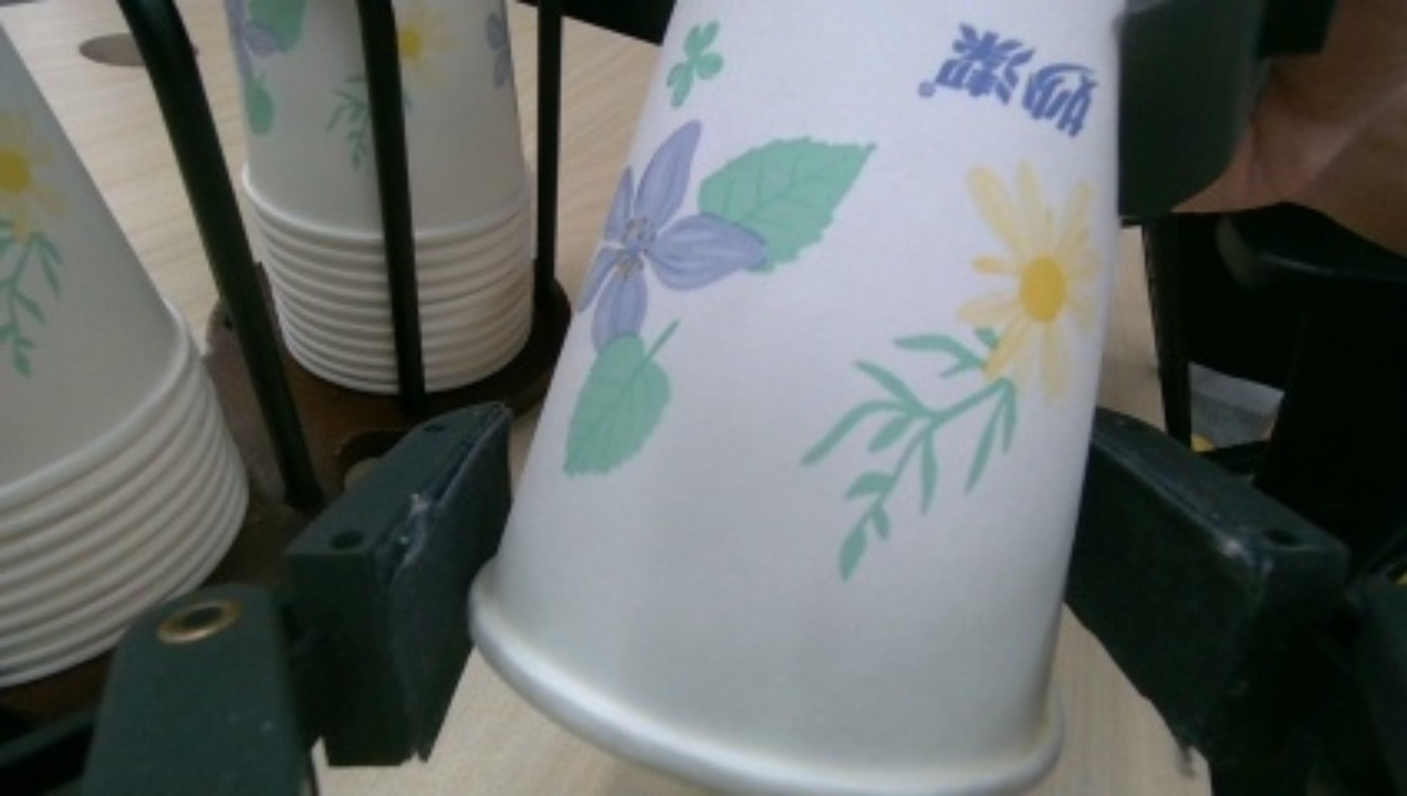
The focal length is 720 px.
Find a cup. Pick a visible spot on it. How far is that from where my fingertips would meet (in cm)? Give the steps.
Where the fingertips would meet: pixel (765, 446), depth ≈ 11.4 cm
Cup: pixel (794, 412), depth ≈ 5.9 cm
Ahead = object depth − fingertip depth = 5.9 − 11.4 = -5.5 cm
Right of the fingertips ≈ -0.2 cm
Down from the fingertips ≈ -0.6 cm
Total distance = √(ahead² + right² + down²) = √((-5.5)² + (-0.2)² + (-0.6)²) = 5.5 cm
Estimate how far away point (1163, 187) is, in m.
0.07
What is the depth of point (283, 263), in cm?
17.9
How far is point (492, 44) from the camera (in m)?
0.17
